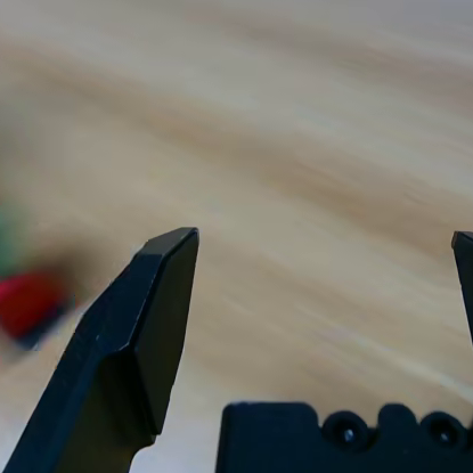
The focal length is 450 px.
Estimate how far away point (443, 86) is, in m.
0.39
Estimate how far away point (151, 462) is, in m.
0.23
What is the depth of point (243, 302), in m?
0.28
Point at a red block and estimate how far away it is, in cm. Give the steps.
Location: (22, 302)
Opposite edges: (13, 279), (28, 332)
Apparent span = √((28 - 13)² + (332 - 279)²) = 55 px
Real span ≈ 3.4 cm
Depth = focal length · real span / apparent span = 450 · 3.4 / 55 = 27.8 cm
